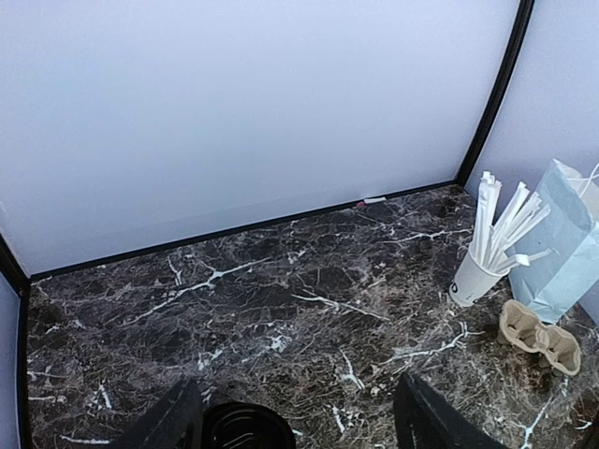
closer one? pixel (81, 245) / pixel (163, 111)
Tell me briefly.
In the comparison between pixel (81, 245) and pixel (163, 111), the closer to the camera is pixel (163, 111).
How far away does pixel (80, 126) sit from the point where this was shot, in mm? Tell me briefly.
In camera coordinates, pixel (80, 126) has a depth of 383 mm.
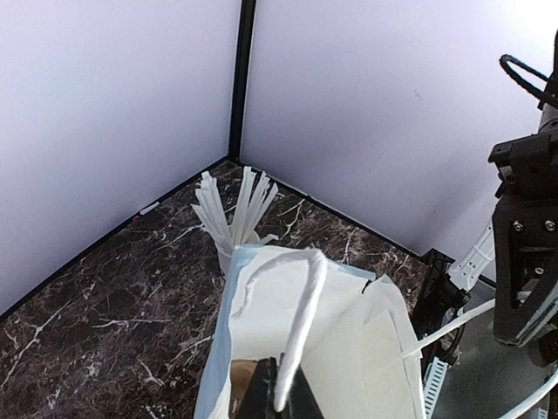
closer one? pixel (445, 114) / pixel (173, 230)
Tell me briefly.
In the comparison between pixel (445, 114) and pixel (173, 230), the closer to the camera is pixel (445, 114).
How far away does pixel (131, 397) sit from the point where this was shot, in mm? Tell me briefly.
In camera coordinates, pixel (131, 397) has a depth of 419 mm.
